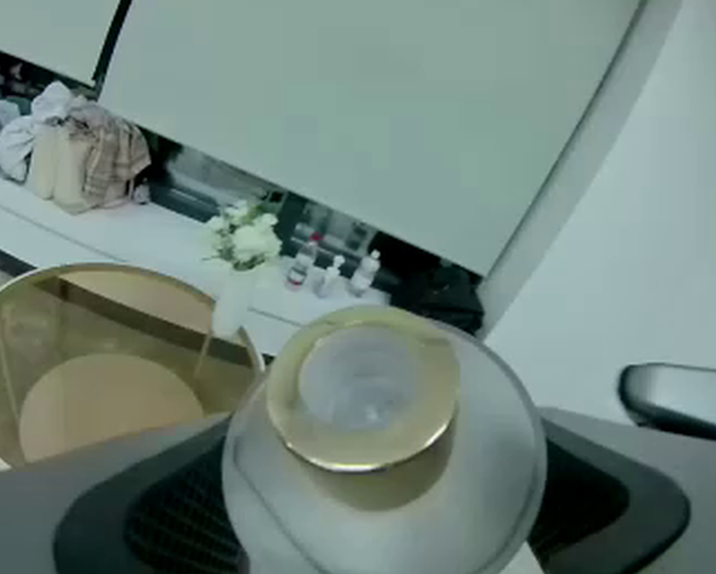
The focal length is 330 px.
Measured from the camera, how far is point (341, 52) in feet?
3.192

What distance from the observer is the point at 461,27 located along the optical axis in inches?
37.56

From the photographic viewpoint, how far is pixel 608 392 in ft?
5.250

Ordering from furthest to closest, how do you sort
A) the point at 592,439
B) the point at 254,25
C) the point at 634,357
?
1. the point at 634,357
2. the point at 254,25
3. the point at 592,439

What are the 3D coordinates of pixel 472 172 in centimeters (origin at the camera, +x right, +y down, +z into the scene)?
(45.4, -45.5, 123.8)

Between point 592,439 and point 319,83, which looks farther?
point 319,83

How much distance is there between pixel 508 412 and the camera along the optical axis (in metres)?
0.088

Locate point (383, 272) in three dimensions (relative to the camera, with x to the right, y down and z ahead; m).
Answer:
(0.116, -0.066, 1.534)

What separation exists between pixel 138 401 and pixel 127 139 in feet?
2.751

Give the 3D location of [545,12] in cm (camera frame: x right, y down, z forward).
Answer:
(71.3, -105.4, 92.8)

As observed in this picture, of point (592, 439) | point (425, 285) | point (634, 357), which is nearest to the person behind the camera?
point (592, 439)

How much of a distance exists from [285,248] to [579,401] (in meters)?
1.718

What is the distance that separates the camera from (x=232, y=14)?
869mm

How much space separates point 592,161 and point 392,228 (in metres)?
0.877

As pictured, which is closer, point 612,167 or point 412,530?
point 412,530

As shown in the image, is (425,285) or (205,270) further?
(425,285)

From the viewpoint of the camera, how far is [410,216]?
1.305 m

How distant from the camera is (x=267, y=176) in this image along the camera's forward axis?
1162 millimetres

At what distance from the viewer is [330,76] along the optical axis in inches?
39.81

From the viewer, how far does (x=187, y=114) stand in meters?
1.017

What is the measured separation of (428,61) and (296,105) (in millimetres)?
491

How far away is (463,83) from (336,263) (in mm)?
819

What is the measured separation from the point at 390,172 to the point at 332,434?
122.9cm
